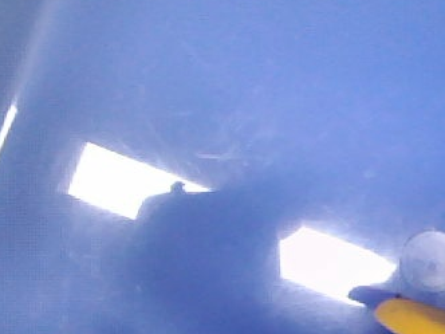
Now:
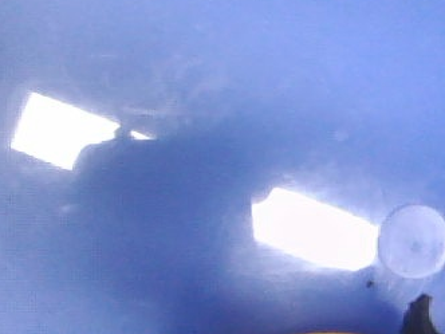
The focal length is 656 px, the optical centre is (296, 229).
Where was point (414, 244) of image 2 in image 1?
[431, 264]
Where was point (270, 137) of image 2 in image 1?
[311, 175]
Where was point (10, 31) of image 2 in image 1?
[110, 96]
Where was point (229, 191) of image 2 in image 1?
[278, 219]
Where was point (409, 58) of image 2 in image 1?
[425, 110]
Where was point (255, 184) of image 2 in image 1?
[299, 213]
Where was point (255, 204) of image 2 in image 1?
[299, 230]
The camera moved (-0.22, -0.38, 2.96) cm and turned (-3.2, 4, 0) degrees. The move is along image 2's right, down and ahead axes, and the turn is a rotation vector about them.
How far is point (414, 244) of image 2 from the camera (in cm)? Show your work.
Match in image 1: (431, 264)
Lens distortion: small
Corrected for the turn = (431, 264) rotated by (3.2, -4, 0) degrees = (384, 227)
Disparity in x = 384 - 414 = -30 px
Pixels from centre = 384 - 296 = 88 px
Depth = (focal length * move right - pixels from centre * move ahead) / disparity = (656 * (-0.22) - 88 * 2.96) / (-30) = (-144.32 - 260.48) / (-30) = -404.8 / (-30) = 13.5 cm
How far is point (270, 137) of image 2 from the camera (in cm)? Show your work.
Match in image 1: (311, 175)
Lens distortion: small
Corrected for the turn = (311, 175) rotated by (3.2, -4, 0) degrees = (265, 138)
Disparity in x = 265 - 270 = -5 px, too small to triangulate
Estimated depth: about 13.1 cm
